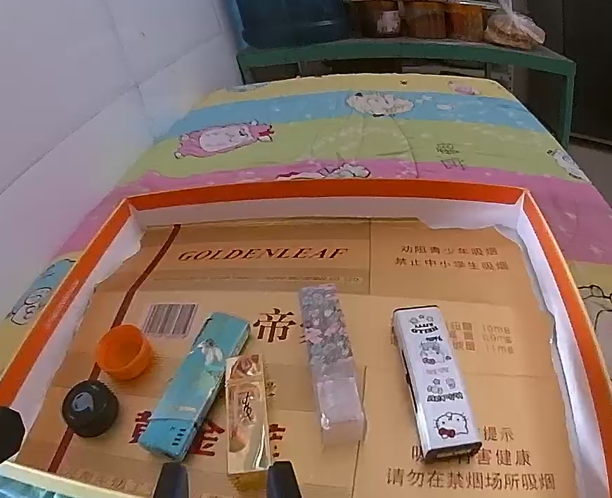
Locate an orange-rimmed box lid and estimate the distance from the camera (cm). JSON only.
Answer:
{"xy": [580, 309], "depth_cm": 18.8}

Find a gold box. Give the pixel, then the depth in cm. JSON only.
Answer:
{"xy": [250, 425], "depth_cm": 16.6}

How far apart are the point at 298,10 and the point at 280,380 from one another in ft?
3.24

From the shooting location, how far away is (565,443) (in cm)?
16.0

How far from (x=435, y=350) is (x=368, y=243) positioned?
0.11 metres

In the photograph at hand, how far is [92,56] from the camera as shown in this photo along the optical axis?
0.43m

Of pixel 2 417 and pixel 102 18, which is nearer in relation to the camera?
pixel 2 417

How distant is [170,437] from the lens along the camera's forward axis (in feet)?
0.55

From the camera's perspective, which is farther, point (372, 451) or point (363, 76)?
point (363, 76)

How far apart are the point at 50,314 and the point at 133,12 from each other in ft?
1.60

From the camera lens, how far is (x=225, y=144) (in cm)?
47.9

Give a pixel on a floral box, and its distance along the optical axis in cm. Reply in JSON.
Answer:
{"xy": [330, 364], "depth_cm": 18.4}

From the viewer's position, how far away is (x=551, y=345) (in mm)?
205

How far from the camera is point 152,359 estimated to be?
21.9 centimetres

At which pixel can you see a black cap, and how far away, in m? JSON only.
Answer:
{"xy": [88, 408], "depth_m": 0.185}

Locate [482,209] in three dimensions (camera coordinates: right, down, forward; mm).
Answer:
(124, -34, 288)

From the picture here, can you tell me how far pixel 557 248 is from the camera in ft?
0.73

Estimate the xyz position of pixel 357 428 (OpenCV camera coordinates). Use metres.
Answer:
(0.022, 0.071, 0.164)

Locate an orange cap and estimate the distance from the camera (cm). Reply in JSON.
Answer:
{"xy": [124, 351], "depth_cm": 21.6}

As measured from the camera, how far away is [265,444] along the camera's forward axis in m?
0.16

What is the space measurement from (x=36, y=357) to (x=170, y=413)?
0.331 ft

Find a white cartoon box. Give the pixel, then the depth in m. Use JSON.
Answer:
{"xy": [433, 392], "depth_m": 0.176}

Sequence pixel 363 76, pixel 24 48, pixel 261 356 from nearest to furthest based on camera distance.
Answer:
pixel 261 356 → pixel 24 48 → pixel 363 76
